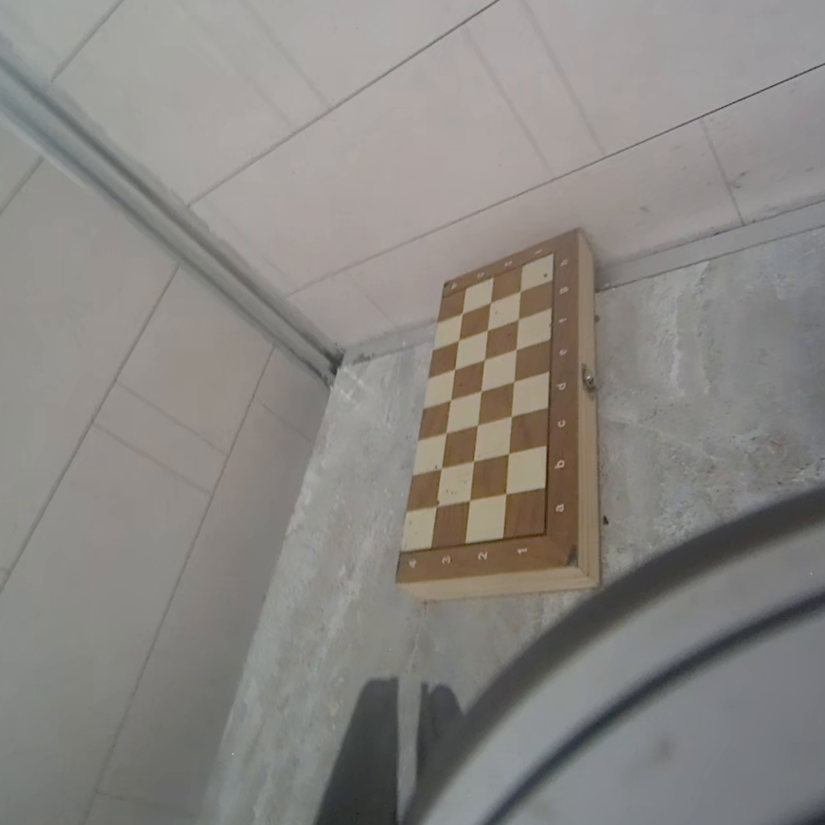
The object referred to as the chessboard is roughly 24 centimeters long.
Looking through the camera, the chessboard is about 37 centimeters away.
